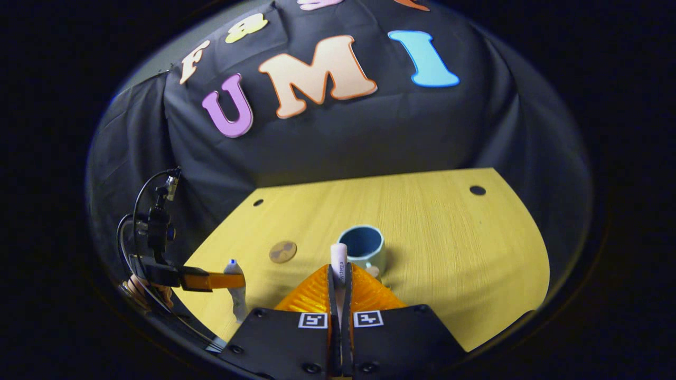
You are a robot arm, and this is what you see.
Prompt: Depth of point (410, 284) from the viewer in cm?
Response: 24.4 cm

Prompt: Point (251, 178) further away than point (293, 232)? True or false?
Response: True

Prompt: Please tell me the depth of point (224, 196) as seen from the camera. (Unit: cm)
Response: 79.2 cm

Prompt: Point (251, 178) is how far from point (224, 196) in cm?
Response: 23.9 cm

